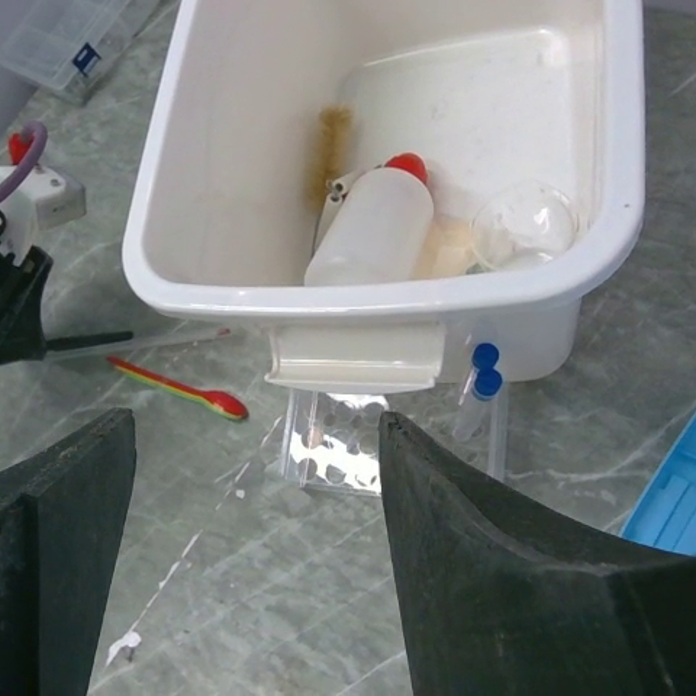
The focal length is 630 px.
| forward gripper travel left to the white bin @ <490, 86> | 0.37m |
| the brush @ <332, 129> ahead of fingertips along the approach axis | 0.36m |
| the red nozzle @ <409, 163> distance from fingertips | 0.34m |
